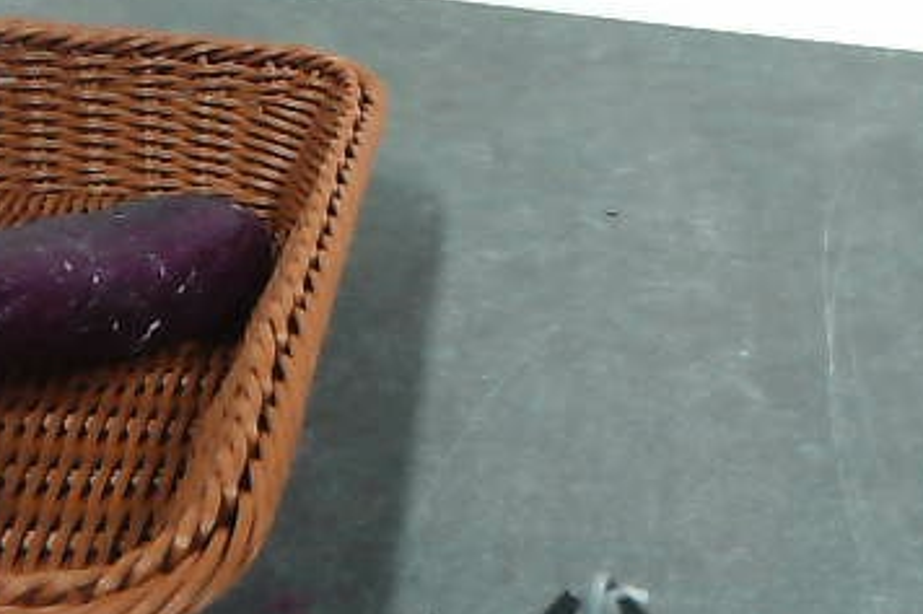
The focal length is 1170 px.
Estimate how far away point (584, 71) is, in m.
0.644
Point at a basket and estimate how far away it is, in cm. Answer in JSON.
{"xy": [94, 506], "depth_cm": 29.2}
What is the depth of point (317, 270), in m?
0.308
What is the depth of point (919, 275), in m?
0.485
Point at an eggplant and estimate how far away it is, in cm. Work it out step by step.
Pixel: (99, 286)
Edge pixels: (3, 229), (26, 367)
Size in pixels = sqrt((26 - 3)**2 + (367 - 229)**2) = 140 px
Physical size ~ 3.6 cm
Depth = focal length * physical size / size in pixels = 1170 * 3.6 / 140 = 30.1 cm
